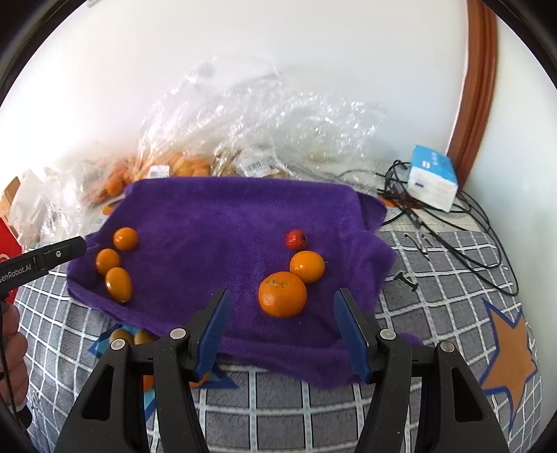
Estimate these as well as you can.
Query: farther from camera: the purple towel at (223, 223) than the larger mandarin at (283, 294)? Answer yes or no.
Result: yes
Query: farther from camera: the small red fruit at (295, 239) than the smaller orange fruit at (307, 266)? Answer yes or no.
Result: yes
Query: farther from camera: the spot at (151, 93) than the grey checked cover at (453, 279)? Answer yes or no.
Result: yes
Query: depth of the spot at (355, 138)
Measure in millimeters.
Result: I'd say 308 millimeters.
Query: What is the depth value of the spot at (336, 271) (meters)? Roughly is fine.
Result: Roughly 0.21 meters from the viewpoint.
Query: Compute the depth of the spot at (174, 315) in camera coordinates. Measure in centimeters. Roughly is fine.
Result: Close to 18 centimeters.
